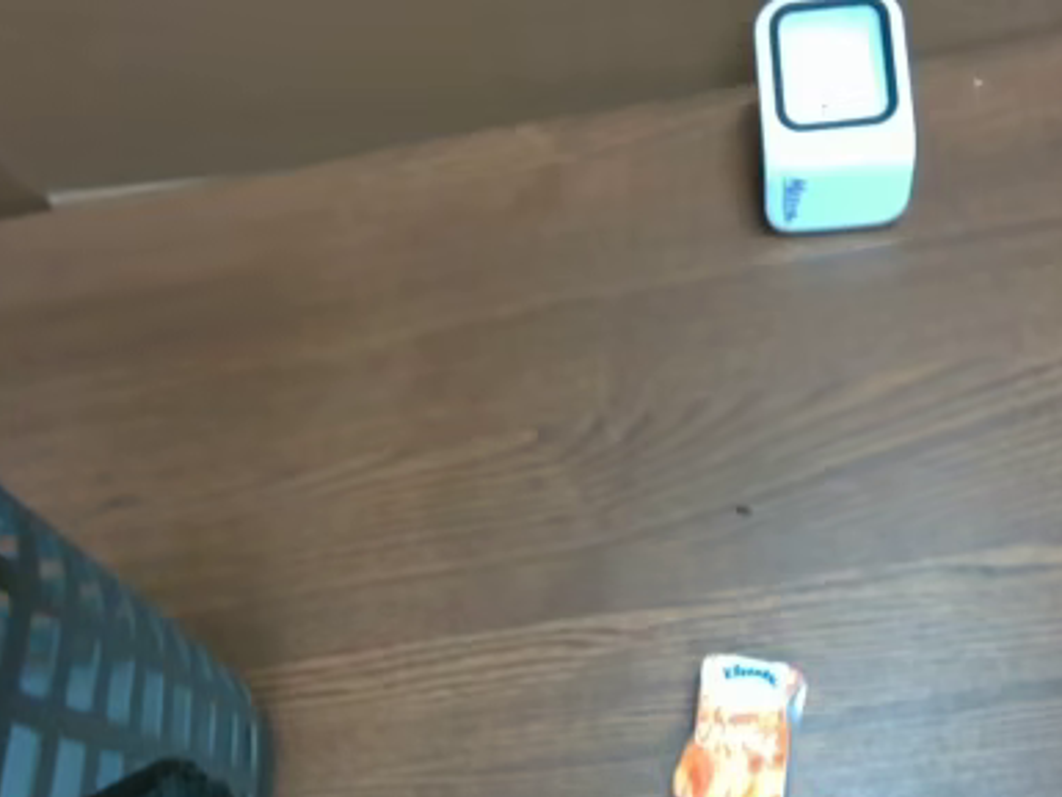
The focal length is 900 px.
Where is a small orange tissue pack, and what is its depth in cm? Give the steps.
Pixel: (737, 743)
Edges: (693, 728), (790, 747)
Apparent span = sqrt((790 - 693)**2 + (747 - 728)**2) = 99 px
Actual span ~ 4.7 cm
Depth = focal length * actual span / apparent span = 900 * 4.7 / 99 = 42.7 cm
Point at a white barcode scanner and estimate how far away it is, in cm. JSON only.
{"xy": [831, 111], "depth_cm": 53.1}
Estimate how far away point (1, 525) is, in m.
0.271
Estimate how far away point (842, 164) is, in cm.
53.1
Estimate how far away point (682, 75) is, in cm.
64.4
